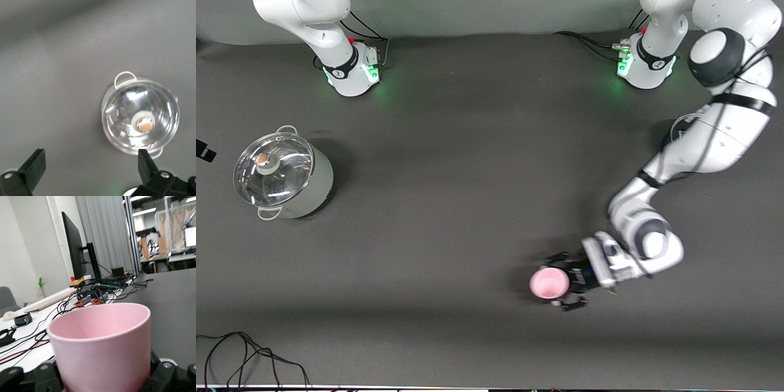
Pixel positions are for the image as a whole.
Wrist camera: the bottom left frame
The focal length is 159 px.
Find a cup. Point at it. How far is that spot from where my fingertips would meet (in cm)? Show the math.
Where the fingertips would meet: pixel (111, 355), depth ~ 16.4 cm
Cup: pixel (101, 345), depth ~ 9.2 cm
Ahead = object depth - fingertip depth = 9.2 - 16.4 = -7.2 cm
Right of the fingertips ~ -0.1 cm
Down from the fingertips ~ -3.3 cm
Straight-line distance = sqrt(ahead**2 + right**2 + down**2) = sqrt((-7.2)**2 + (-0.1)**2 + (-3.3)**2) = 7.9 cm
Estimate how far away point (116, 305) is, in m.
0.157
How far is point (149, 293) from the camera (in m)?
0.818
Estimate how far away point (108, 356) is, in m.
0.096
